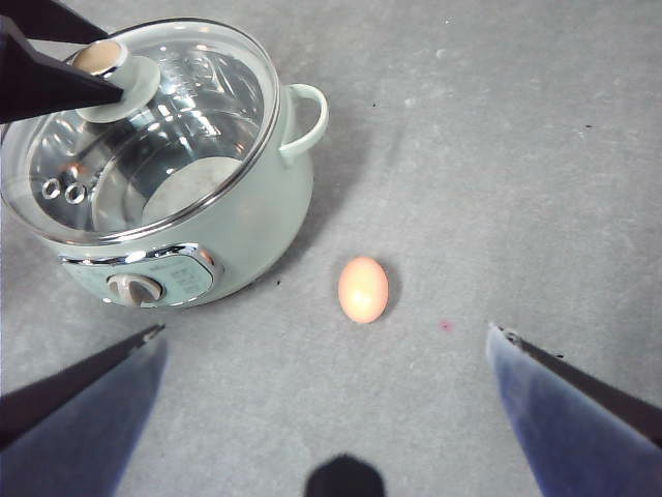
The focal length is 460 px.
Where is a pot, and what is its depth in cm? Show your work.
Position in the image: (208, 222)
Edges: (70, 275), (266, 53)
Span in the image = √((266 − 70)² + (275 − 53)²) = 296 px
Physical span ≈ 23.9 cm
Depth = focal length × physical span ÷ span in the image = 460 × 23.9 ÷ 296 = 37.1 cm
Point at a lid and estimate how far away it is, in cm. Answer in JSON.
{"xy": [146, 124], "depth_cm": 45.2}
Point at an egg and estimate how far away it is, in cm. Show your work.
Position in the image: (362, 289)
Edges: (363, 257), (363, 323)
Span in the image = 323 − 257 = 66 px
Physical span ≈ 5.6 cm
Depth = focal length × physical span ÷ span in the image = 460 × 5.6 ÷ 66 = 39.0 cm
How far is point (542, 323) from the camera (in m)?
0.383
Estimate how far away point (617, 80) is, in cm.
49.2
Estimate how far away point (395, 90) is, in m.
0.539
